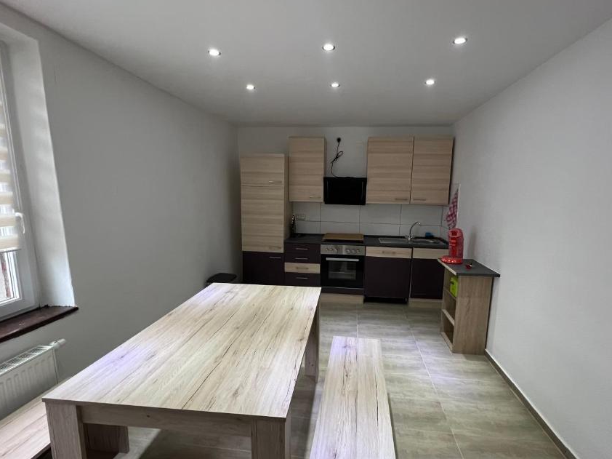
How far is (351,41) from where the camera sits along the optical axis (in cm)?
190

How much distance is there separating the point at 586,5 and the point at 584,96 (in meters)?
0.50

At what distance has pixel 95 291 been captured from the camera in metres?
2.24

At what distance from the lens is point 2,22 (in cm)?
166

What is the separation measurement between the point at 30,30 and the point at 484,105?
12.3 feet

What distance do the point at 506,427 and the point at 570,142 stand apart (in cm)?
193

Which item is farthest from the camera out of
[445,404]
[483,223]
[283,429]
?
[483,223]

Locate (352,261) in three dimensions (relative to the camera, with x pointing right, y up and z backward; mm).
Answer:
(675, -468, -4155)

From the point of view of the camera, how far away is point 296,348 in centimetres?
143

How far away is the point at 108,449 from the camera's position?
1822 mm

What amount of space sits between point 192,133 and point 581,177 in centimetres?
362

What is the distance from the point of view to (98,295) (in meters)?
2.27

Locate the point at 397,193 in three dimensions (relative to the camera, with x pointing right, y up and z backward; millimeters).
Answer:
(1349, 505, -4212)

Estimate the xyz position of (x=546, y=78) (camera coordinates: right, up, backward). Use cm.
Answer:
(174, 108, -206)

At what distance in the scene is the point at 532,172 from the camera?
2.19m

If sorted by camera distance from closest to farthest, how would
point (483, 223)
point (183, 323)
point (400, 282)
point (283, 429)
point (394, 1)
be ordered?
point (283, 429) < point (394, 1) < point (183, 323) < point (483, 223) < point (400, 282)

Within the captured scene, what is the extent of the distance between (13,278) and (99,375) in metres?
1.22

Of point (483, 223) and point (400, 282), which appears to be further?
point (400, 282)

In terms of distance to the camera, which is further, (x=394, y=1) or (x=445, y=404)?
(x=445, y=404)

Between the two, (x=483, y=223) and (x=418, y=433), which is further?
(x=483, y=223)

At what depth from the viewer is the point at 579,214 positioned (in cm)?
169

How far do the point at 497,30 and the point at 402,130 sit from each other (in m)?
2.71

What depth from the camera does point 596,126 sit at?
1.60 meters
